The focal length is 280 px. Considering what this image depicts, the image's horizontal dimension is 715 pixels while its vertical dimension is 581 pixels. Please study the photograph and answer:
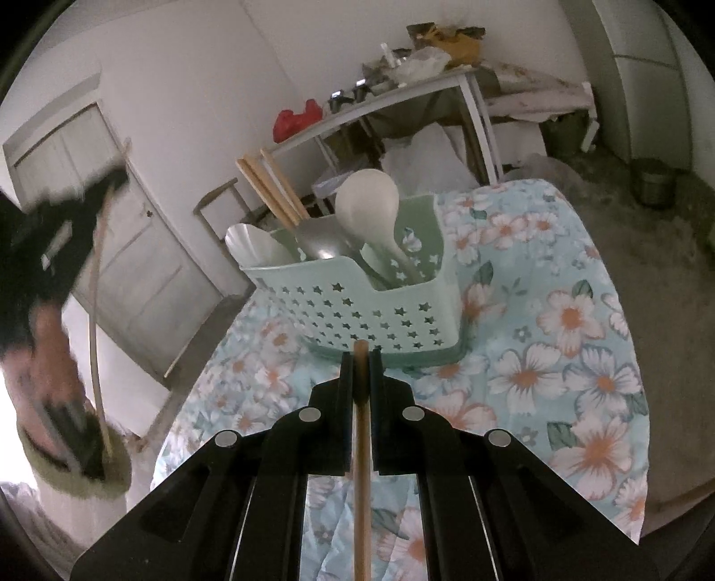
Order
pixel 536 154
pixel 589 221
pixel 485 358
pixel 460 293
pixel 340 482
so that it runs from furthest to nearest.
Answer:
pixel 536 154, pixel 589 221, pixel 460 293, pixel 485 358, pixel 340 482

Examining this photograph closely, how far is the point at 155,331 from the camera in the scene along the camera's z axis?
1.454 meters

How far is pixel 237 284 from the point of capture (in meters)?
1.828

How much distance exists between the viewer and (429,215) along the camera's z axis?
0.644 feet

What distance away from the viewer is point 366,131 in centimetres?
199.0

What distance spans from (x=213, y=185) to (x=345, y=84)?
1.360 metres

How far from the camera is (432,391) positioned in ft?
0.721

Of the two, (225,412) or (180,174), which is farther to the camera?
(180,174)

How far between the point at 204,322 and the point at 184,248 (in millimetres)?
561

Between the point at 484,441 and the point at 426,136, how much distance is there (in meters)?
1.616

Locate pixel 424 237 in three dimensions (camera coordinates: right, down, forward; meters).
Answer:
(0.048, -0.045, 0.214)

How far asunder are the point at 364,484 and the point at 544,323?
0.205 m

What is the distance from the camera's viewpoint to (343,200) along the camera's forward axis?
0.694 feet

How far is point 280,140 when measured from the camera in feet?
4.135

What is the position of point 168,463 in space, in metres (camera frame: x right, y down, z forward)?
(-0.290, 0.249, 0.268)

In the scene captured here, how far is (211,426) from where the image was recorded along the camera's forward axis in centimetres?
28.5

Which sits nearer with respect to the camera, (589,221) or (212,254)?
(589,221)
